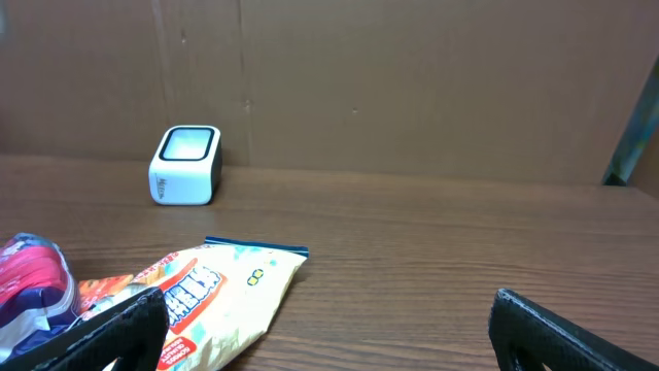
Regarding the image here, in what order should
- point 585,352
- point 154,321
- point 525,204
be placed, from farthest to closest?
point 525,204, point 154,321, point 585,352

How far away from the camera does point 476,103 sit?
0.581 m

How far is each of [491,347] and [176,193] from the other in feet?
1.452

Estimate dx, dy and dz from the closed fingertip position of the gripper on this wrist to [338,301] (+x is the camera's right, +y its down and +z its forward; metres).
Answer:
(0.012, 0.086, 0.248)

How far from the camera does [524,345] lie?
0.258ft

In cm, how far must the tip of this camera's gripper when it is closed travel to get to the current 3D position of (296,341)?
23.0

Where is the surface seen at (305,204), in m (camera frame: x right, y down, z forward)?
(-0.033, 0.032, 0.522)

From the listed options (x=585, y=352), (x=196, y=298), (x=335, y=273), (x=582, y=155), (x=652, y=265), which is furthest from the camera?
(x=582, y=155)

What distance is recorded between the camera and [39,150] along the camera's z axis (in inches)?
26.35

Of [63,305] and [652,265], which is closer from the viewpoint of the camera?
[63,305]

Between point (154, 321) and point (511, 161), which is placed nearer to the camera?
point (154, 321)

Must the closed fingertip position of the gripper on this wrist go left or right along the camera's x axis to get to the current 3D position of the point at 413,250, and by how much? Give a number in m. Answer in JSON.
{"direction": "right", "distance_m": 0.111}

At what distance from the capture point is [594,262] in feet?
1.368

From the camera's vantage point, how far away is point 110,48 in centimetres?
57.6

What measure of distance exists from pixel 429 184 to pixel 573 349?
562mm

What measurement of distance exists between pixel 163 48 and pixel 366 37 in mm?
347

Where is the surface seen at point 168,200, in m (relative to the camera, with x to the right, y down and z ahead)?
(-0.238, 0.024, 0.500)

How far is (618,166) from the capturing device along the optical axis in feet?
2.017

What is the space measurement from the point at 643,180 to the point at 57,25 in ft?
3.534

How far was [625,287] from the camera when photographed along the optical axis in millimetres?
379

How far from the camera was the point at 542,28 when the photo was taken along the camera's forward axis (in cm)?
52.4

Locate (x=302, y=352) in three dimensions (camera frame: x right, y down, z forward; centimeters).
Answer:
(-2.1, 14.6, 28.8)

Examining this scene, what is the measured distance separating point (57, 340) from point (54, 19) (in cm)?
71.6

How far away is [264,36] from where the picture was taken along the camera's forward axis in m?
0.554

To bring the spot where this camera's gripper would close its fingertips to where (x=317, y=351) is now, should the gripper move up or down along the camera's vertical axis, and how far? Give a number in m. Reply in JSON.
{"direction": "down", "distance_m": 0.111}

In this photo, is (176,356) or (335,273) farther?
(335,273)

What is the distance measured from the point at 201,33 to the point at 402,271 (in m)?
0.493
